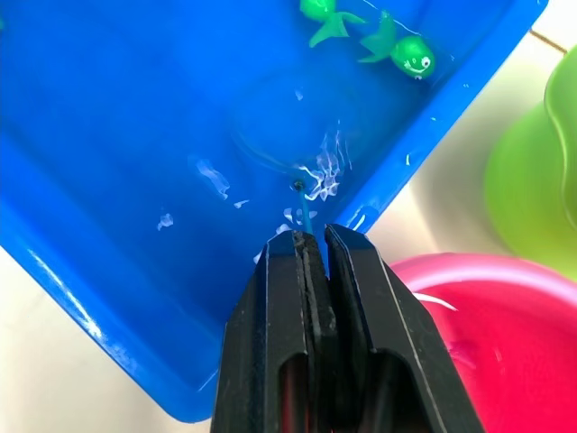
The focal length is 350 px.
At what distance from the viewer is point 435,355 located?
56 millimetres

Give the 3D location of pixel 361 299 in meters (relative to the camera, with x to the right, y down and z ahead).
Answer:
(0.013, 0.015, 0.062)

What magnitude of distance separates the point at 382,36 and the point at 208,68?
0.09 m

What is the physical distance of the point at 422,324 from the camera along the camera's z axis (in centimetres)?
6.0

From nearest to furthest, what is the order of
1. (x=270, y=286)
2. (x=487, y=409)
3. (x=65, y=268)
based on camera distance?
(x=270, y=286) < (x=65, y=268) < (x=487, y=409)

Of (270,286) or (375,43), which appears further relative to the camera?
(375,43)

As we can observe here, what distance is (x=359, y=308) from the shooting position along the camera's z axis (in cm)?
6.1

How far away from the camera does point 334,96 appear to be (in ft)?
0.58

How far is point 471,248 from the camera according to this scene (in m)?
0.18

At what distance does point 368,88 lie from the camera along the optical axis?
0.581ft

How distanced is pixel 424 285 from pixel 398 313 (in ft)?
0.17

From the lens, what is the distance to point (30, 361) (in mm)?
158

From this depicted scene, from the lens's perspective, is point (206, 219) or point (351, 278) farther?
point (206, 219)

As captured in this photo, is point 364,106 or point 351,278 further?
point 364,106

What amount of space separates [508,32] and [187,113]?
13.8cm

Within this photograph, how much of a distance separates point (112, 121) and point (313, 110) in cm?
9.9

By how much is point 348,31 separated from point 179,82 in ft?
0.30

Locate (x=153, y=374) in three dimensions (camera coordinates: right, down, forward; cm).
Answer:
(-3.7, 4.4, 9.7)

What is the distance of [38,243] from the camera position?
0.335ft

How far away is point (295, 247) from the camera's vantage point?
7.9 cm

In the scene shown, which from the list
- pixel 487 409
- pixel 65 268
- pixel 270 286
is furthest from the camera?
pixel 487 409

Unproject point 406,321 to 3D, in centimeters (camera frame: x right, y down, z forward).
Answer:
(2.0, 1.8, 6.0)
